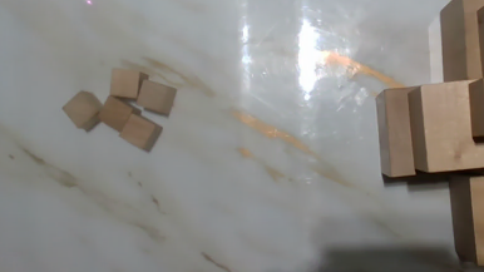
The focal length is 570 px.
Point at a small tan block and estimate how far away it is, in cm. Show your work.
Pixel: (80, 108)
Opposite edges: (72, 98), (97, 122)
Size in pixels = √((97 − 72)² + (122 − 98)²) = 35 px
True size ≈ 2.4 cm
Distance from the camera = focal length × true size / size in pixels = 570 × 2.4 / 35 = 39.1 cm
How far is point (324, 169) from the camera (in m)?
0.43
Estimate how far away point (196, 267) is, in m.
0.43
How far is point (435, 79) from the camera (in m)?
0.43
